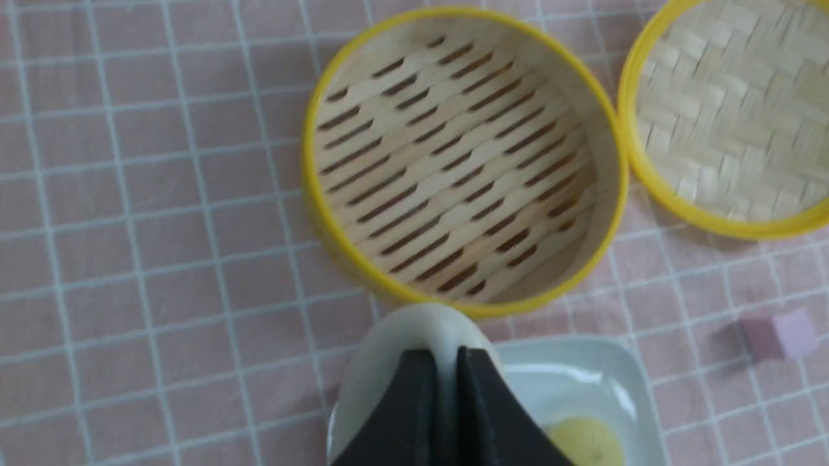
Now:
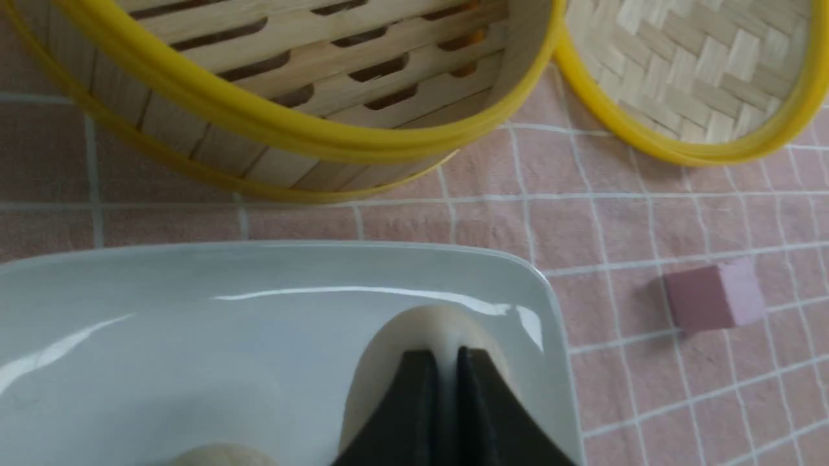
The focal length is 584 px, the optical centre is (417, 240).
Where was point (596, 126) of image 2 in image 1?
[678, 221]
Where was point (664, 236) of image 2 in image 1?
[739, 291]
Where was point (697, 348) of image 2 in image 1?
[770, 366]
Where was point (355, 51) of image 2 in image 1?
[498, 235]
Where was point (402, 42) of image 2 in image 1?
[526, 220]
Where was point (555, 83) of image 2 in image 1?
[642, 199]
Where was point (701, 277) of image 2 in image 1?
[760, 328]
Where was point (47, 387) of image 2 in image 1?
hidden
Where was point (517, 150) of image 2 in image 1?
[613, 255]
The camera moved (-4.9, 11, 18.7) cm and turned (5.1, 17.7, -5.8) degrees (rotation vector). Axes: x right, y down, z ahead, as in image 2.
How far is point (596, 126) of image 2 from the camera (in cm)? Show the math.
Same point in image 1: (678, 221)
Lens distortion: small
With the camera's turn undone = (678, 221) rotated by (-5.1, -17.7, 5.8) degrees = (481, 288)
Shift in y = 288 - 126 = 162 px
Pixels from centre = 288 - 240 = 48 px
Depth = (focal length * move down - pixels from centre * move ahead) / shift = (584 * 11 - 48 * 18.7) / 162 = (6424 - 897.6) / 162 = 5526.4 / 162 = 34.1 cm
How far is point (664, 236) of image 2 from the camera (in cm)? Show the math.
Same point in image 1: (739, 291)
Lens distortion: small
With the camera's turn undone = (739, 291) rotated by (-5.1, -17.7, 5.8) degrees = (527, 357)
Shift in x = 527 - 664 = -137 px
Pixels from centre = 527 - 417 = 110 px
Depth = (focal length * move right - pixels from centre * move ahead) / shift = (584 * (-4.9) - 110 * 18.7) / (-137) = (-2861.6 - 2057) / (-137) = -4918.6 / (-137) = 35.9 cm
